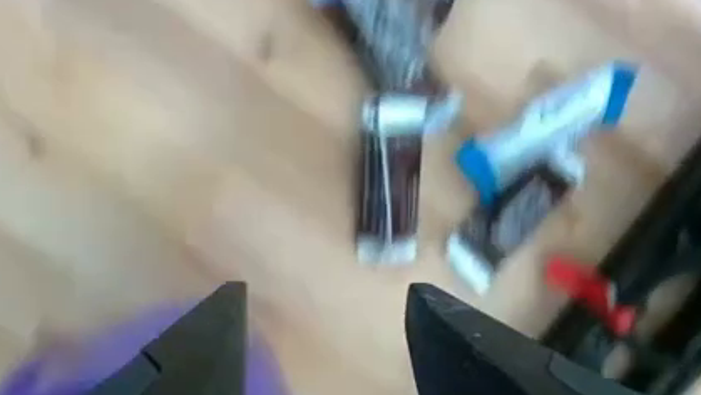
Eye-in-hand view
the spot at pixel (0,99) range from camera:
23.9 cm
the spot at pixel (268,340) depth from viewpoint:
27.7 cm
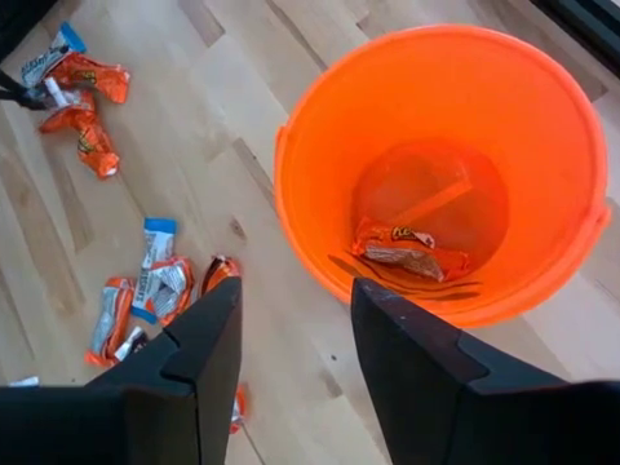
the spot at pixel (532,173) range from camera:
24.2 cm
the spot at pixel (496,147) depth from viewpoint:
27.6 cm
